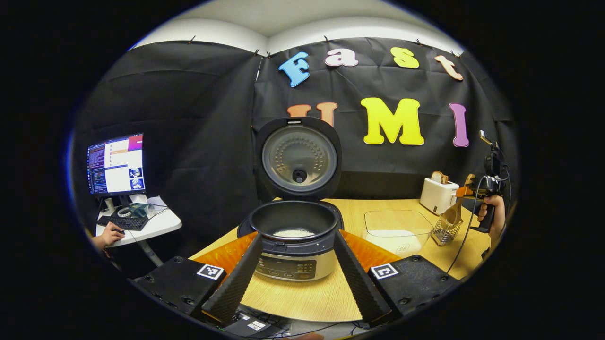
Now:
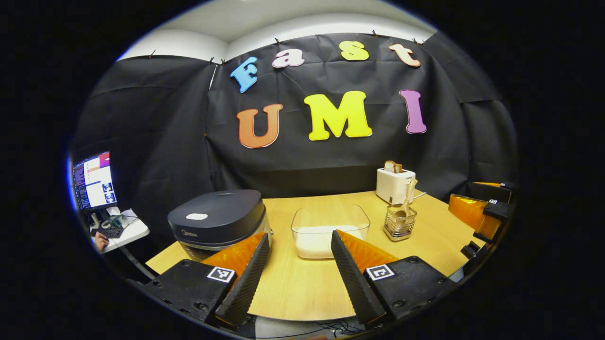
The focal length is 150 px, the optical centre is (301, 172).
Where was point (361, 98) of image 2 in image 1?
[415, 107]
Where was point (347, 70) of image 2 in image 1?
[401, 76]
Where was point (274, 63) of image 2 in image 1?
[327, 61]
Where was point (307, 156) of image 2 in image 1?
[360, 159]
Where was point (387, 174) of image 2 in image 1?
[435, 184]
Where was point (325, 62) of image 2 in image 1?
[379, 66]
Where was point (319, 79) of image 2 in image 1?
[374, 82]
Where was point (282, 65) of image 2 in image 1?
[336, 64]
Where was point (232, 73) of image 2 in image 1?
[281, 67]
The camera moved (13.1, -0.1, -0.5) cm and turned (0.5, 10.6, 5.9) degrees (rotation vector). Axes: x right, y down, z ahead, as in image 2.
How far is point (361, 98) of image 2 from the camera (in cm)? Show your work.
Same point in image 1: (415, 107)
Lens distortion: too large to triangulate
Depth ~ 64.8 cm
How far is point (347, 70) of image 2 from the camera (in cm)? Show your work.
Same point in image 1: (401, 76)
Lens distortion: too large to triangulate
Depth ~ 63.3 cm
